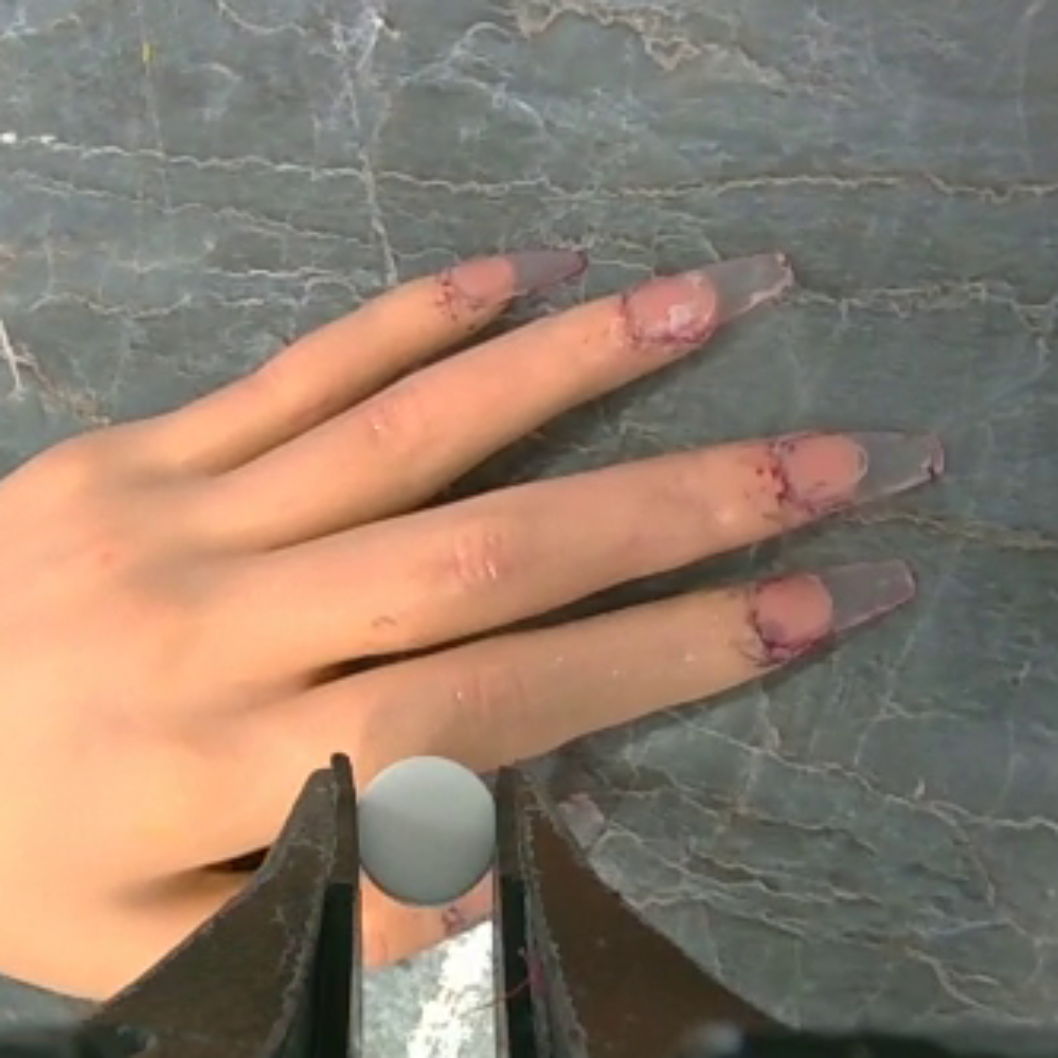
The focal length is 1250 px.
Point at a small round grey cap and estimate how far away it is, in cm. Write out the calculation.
Location: (430, 811)
Endpoints: (427, 757), (427, 903)
Apparent span = 903 - 757 = 146 px
Actual span ≈ 1.5 cm
Distance from the camera = focal length * actual span / apparent span = 1250 * 1.5 / 146 = 12.8 cm
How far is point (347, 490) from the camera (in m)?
0.17
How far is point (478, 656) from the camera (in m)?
0.17
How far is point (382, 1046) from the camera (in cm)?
19.3
